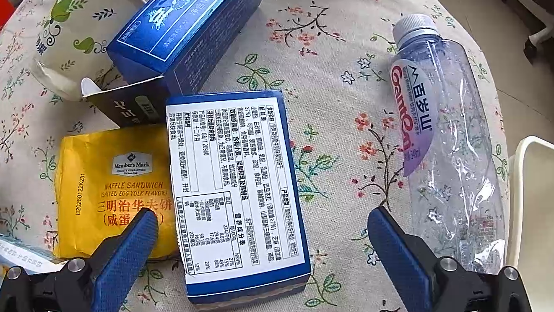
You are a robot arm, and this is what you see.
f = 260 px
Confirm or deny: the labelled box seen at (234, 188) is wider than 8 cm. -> no
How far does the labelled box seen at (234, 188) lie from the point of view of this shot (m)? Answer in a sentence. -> The depth of the labelled box seen at (234, 188) is 0.108 m.
